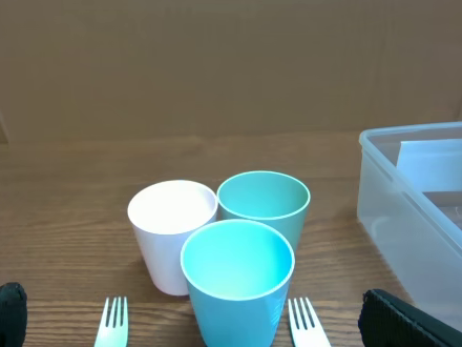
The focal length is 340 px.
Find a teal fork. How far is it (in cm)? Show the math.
Pixel: (112, 332)
Endpoints: (99, 330), (127, 336)
Apparent size = sqrt((127 - 99)**2 + (336 - 330)**2) = 29 px
Real size ~ 2.4 cm
Depth = focal length * real size / apparent size = 340 * 2.4 / 29 = 28.1 cm
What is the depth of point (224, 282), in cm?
27.8
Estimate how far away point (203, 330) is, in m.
0.24
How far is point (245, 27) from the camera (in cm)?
52.2
